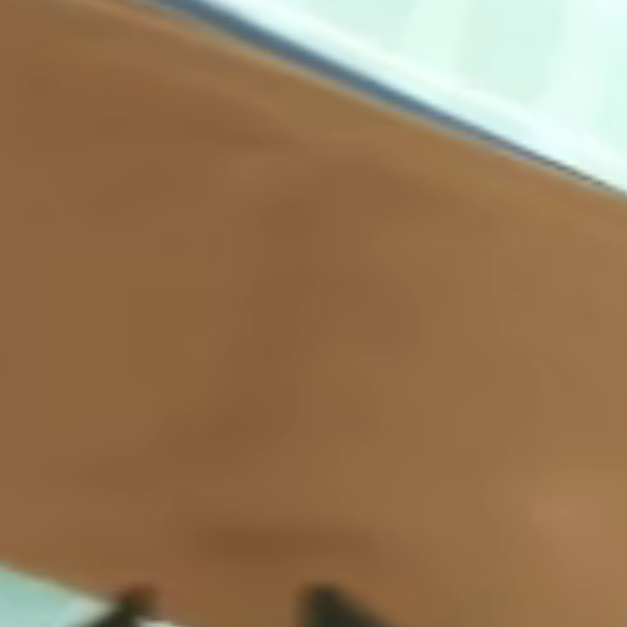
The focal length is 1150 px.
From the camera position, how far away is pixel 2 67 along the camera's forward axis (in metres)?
0.356

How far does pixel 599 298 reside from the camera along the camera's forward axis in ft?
1.282

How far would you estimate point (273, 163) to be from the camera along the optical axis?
0.369m

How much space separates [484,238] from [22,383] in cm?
15.8

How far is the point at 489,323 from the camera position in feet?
1.264

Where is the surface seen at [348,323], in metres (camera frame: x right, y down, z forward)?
(0.011, 0.003, 0.380)

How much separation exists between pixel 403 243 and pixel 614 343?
7.9 cm

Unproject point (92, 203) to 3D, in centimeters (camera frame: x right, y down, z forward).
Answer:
(-7.0, -3.5, 36.3)

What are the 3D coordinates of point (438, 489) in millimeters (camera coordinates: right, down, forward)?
(42, 59, 389)

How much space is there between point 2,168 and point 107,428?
9.0cm

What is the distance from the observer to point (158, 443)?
37.4 centimetres

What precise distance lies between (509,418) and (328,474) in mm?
63

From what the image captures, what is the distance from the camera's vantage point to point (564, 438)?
39.3 centimetres

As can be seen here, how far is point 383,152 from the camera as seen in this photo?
14.73 inches

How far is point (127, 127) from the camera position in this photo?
36.2cm

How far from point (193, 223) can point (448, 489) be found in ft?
0.405

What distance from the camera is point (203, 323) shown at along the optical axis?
1.220 feet

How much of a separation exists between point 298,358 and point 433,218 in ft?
0.207
